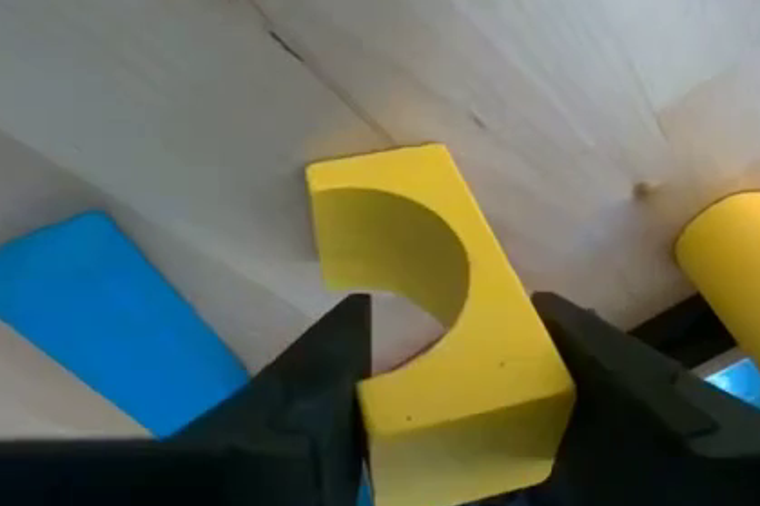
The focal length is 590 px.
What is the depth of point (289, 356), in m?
0.08
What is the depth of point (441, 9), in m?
0.11
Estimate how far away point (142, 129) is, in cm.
10.9
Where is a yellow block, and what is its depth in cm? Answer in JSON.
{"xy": [467, 412], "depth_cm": 7.9}
